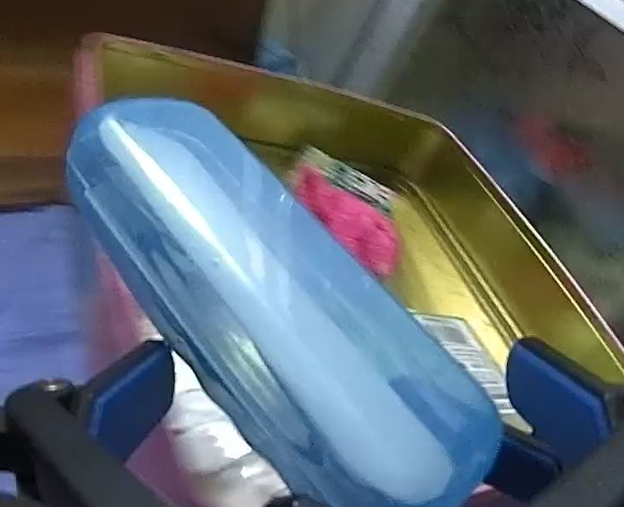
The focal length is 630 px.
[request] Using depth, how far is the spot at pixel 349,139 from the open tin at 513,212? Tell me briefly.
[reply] About 147mm apart.
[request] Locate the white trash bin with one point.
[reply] I can't find the white trash bin in this picture.
